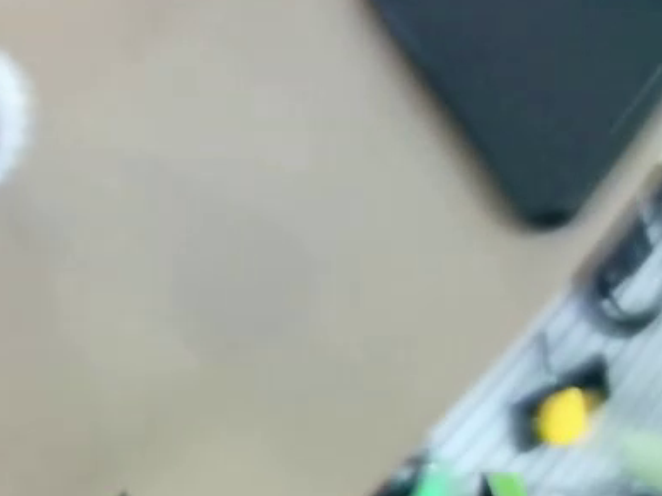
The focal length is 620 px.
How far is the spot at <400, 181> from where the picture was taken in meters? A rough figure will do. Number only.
0.43
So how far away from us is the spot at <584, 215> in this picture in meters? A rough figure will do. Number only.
0.51
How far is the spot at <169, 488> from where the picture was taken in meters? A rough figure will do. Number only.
0.36
